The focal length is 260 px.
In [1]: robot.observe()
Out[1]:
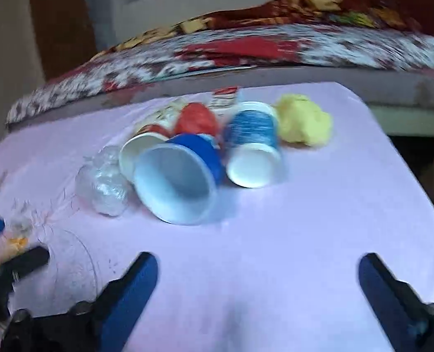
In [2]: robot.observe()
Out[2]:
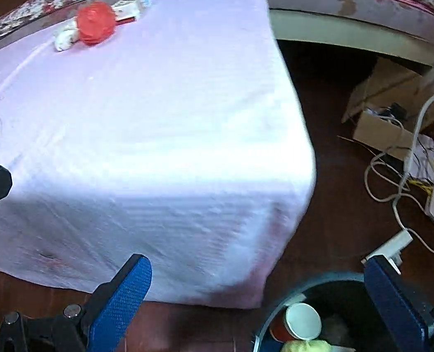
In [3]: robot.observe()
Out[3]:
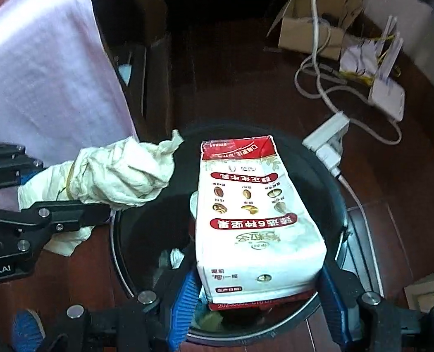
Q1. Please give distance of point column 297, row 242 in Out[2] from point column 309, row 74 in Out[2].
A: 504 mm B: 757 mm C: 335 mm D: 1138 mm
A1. B

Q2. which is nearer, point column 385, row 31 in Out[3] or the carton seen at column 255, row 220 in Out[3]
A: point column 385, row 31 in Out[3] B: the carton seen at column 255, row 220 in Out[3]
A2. B

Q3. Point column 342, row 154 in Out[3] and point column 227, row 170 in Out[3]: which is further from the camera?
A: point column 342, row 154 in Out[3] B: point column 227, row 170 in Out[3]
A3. A

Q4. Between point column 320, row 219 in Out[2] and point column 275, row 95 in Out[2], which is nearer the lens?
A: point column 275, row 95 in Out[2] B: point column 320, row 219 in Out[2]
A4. A

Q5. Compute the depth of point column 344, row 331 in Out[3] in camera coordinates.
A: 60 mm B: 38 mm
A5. A

